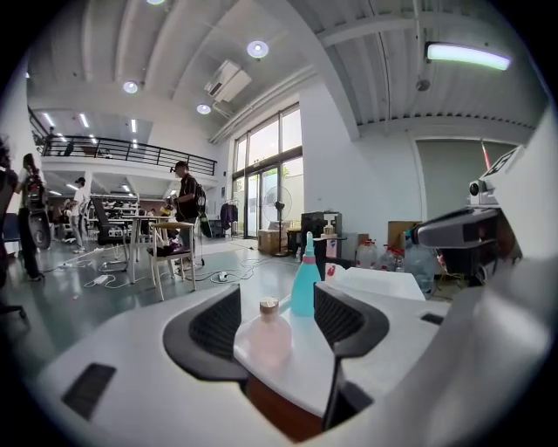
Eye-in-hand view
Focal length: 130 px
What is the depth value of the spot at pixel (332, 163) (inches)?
It's roughly 103.0 inches from the lens.

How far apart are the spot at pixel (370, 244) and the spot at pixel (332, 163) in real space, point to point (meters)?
Around 1.880 meters.

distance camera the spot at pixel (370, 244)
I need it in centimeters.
The spot at pixel (370, 244) sits about 161.5 centimeters away.

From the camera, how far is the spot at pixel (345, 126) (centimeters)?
It's roughly 190.0 centimeters from the lens.

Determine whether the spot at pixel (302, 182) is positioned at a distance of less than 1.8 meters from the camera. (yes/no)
No

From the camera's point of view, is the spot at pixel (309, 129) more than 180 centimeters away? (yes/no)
Yes

